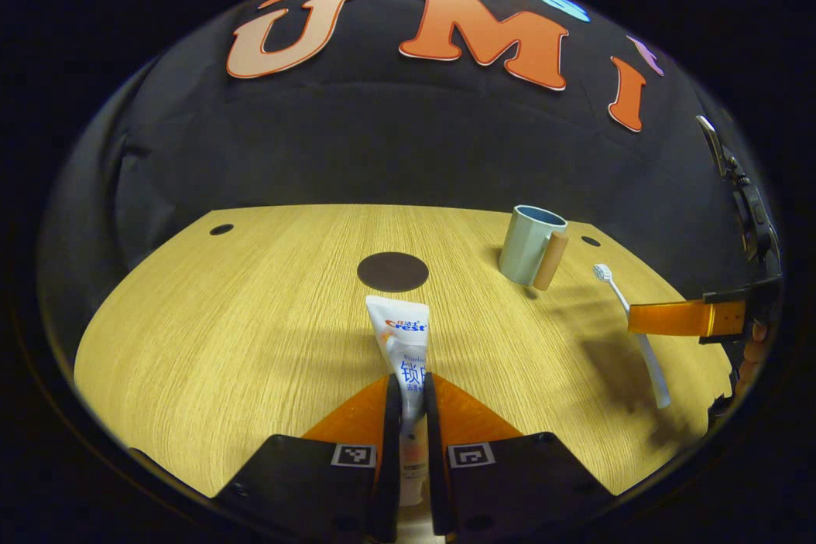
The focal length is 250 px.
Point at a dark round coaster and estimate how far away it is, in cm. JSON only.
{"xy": [392, 272], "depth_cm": 33.9}
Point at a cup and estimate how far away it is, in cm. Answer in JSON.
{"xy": [536, 239], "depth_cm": 28.9}
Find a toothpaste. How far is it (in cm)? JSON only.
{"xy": [406, 347], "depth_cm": 13.5}
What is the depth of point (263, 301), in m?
0.262
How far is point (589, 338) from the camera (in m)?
0.244
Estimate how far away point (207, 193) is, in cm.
45.9
